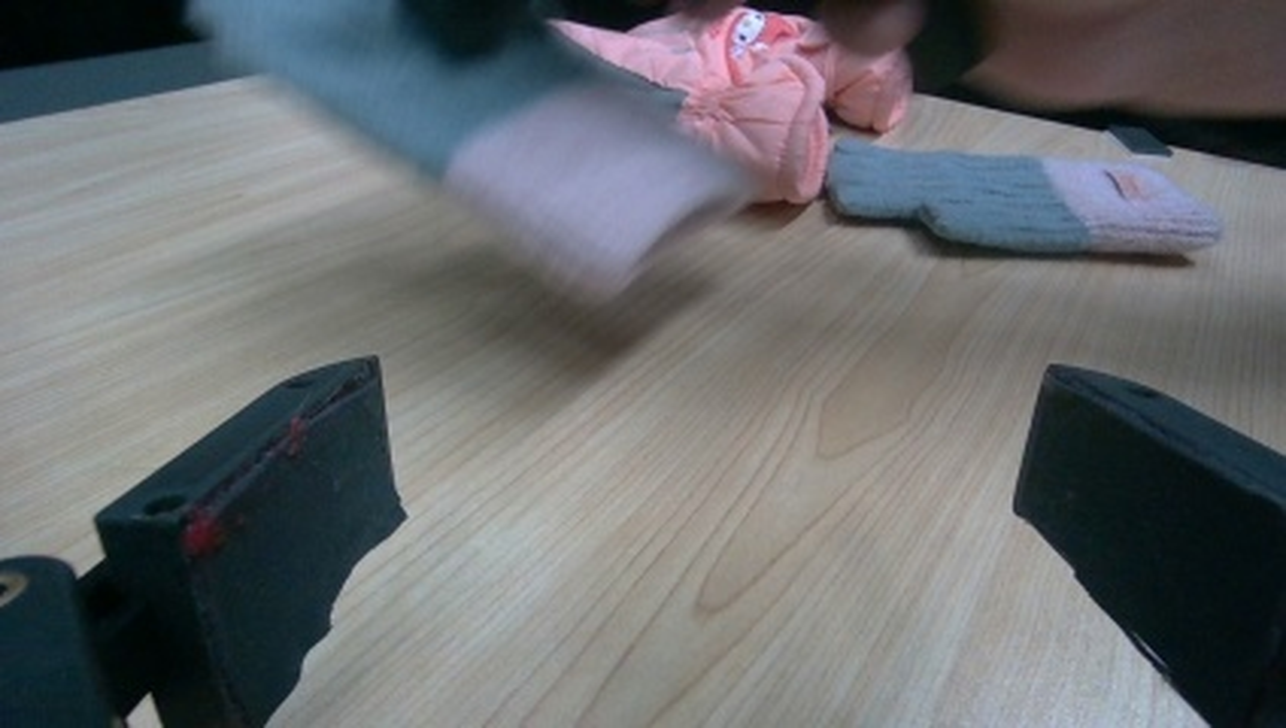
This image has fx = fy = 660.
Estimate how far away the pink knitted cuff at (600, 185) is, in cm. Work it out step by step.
True span ~ 5.0 cm
Endpoints: (525, 109), (660, 245)
Span in pixels = sqrt((660 - 525)**2 + (245 - 109)**2) = 192 px
Distance from the camera = focal length * true span / span in pixels = 660 * 5.0 / 192 = 17.2 cm
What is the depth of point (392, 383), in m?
0.197
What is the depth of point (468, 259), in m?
0.257
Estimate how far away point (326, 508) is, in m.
0.077
